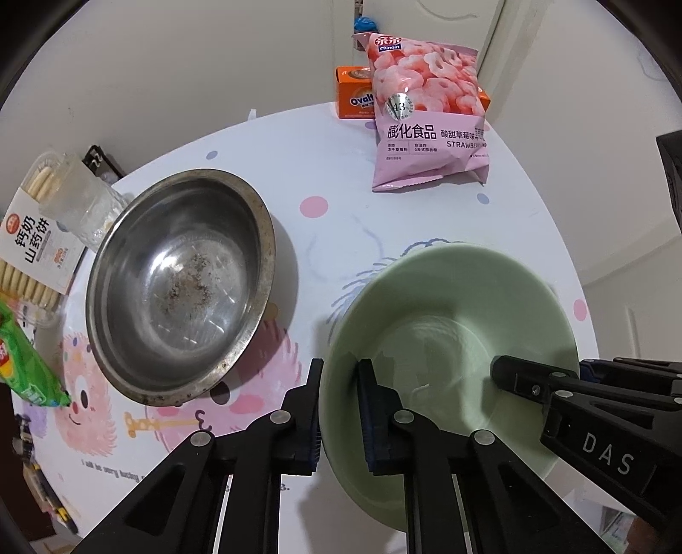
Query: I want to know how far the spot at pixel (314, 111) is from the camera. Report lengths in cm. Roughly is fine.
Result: 27
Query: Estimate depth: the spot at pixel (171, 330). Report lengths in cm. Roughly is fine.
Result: 19
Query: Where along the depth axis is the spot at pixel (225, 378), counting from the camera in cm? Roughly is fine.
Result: 19
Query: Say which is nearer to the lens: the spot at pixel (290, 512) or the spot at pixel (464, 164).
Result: spot at pixel (290, 512)
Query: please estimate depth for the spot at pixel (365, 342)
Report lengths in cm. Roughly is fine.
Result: 12
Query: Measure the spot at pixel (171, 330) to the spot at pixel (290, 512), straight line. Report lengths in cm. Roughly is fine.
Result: 18
